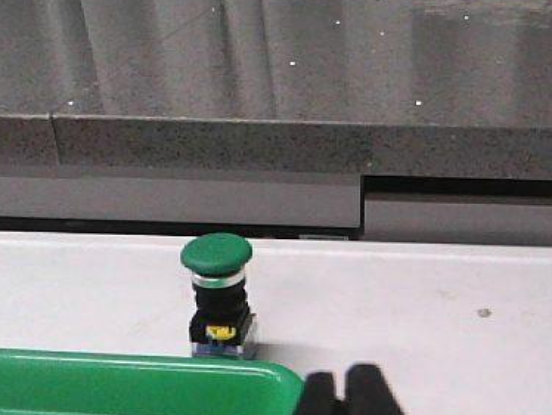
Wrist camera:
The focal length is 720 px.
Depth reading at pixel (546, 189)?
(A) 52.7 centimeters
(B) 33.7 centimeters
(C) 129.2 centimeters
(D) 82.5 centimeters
A
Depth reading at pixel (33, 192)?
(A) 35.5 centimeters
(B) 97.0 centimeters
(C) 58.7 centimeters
C
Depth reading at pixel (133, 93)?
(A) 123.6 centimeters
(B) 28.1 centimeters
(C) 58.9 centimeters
C
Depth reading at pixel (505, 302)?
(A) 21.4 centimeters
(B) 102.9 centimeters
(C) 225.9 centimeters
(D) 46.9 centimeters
D
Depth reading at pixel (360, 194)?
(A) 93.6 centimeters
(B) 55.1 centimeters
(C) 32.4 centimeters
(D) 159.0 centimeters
B
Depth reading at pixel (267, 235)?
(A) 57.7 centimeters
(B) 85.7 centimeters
A
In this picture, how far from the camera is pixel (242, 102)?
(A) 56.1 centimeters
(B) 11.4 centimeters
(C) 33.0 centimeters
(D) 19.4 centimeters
A
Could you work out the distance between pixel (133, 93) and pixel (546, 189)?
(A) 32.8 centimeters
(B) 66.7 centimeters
A
